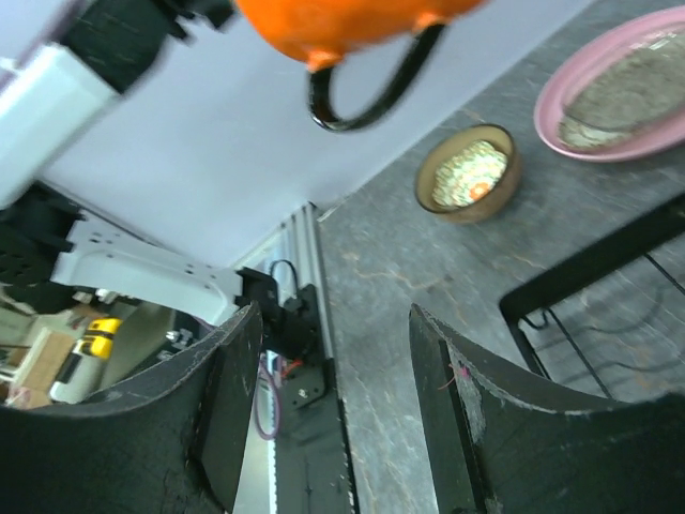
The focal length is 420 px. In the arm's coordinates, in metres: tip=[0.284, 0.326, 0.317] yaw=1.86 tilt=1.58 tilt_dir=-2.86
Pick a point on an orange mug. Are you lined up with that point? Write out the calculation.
Orange mug: at (315, 32)
Spot straight below the gripper: (578, 480)
Offset right in the image ≈ 0.034 m, after correcting for the viewing angle (in raw pixels, the point is left of the landing spot)
Offset up in the image ≈ 0.087 m
Image right, in the arm's axes = (cos(yaw), sin(yaw)) = (cos(1.86), sin(1.86)) = (-0.285, 0.958)
Image up, in the arm's axes = (-sin(yaw), cos(yaw)) = (-0.958, -0.285)
Move = offset right × image right + offset up × image up = 0.034 × (-0.285, 0.958) + 0.087 × (-0.958, -0.285) = (-0.093, 0.008) m
Target = tip + move = (0.284, 0.326) + (-0.093, 0.008) = (0.191, 0.334) m
Distance to move = √((-0.093)² + 0.008²) = 0.093 m
Lined up (within 0.02 m)? 0.093 ≥ 0.02, so no
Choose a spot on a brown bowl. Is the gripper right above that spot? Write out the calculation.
Brown bowl: at (490, 203)
Spot straight below the gripper: (578, 480)
Offset right in the image ≈ 0.017 m, after correcting for the viewing angle (in raw pixels, the point is left of the landing spot)
Offset up in the image ≈ 0.271 m
Image right, in the arm's axes = (cos(yaw), sin(yaw)) = (cos(1.86), sin(1.86)) = (-0.285, 0.958)
Image up, in the arm's axes = (-sin(yaw), cos(yaw)) = (-0.958, -0.285)
Move = offset right × image right + offset up × image up = 0.017 × (-0.285, 0.958) + 0.271 × (-0.958, -0.285) = (-0.264, -0.061) m
Target = tip + move = (0.284, 0.326) + (-0.264, -0.061) = (0.020, 0.265) m
Distance to move = √((-0.264)² + (-0.061)²) = 0.271 m
Lined up (within 0.02 m)? 0.271 ≥ 0.02, so no
